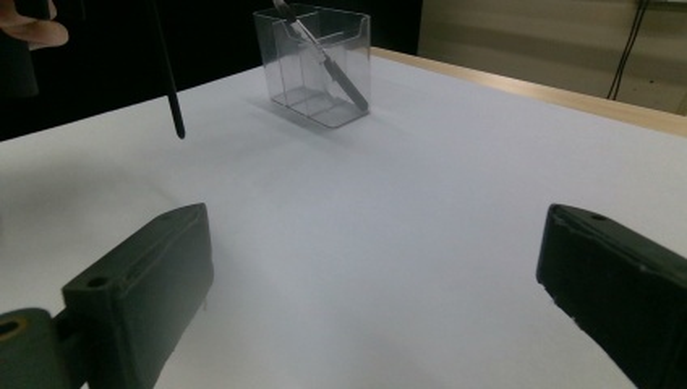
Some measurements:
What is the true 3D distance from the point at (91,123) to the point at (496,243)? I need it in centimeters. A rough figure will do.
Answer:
About 48 cm
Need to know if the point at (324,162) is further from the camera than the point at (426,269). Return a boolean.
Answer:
True
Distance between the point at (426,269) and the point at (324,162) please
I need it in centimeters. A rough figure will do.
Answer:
About 15 cm
